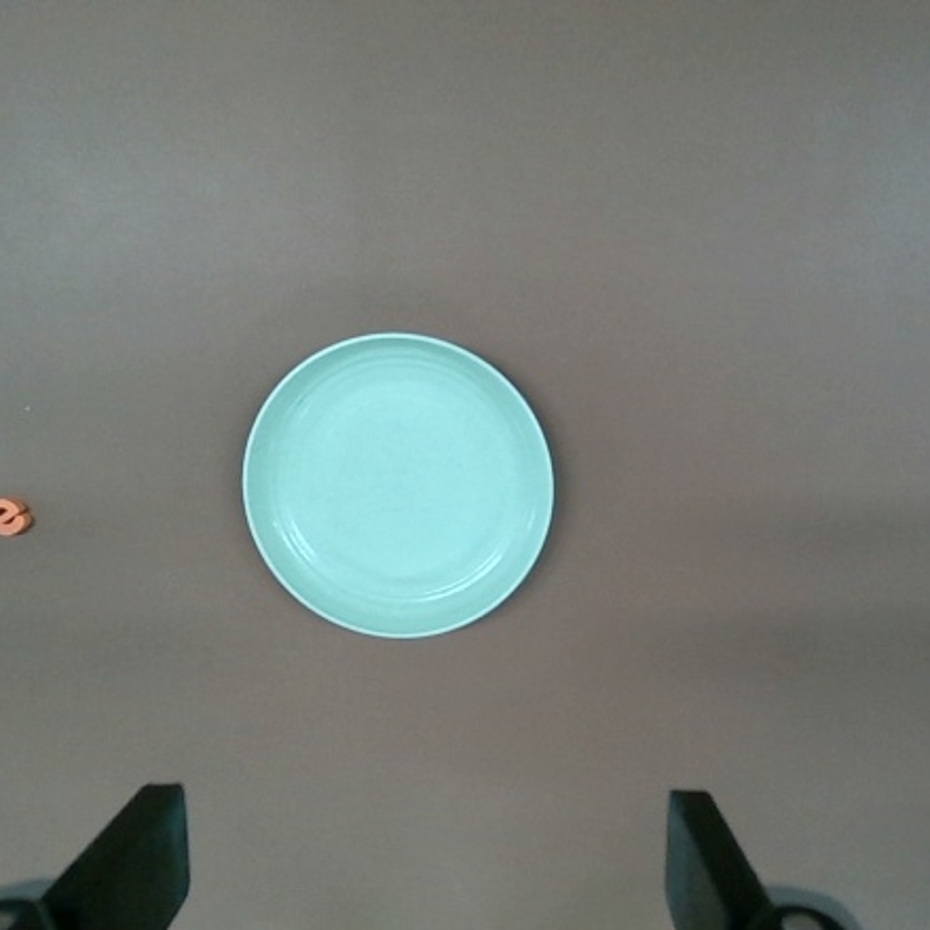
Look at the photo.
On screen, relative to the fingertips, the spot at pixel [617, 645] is higher.
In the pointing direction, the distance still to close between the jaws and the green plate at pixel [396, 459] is 38.3 cm.
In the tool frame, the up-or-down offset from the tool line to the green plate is 4.9 cm up.
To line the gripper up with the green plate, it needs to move 4.7 cm to the left.
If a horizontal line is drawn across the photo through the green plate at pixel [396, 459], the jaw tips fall below it.
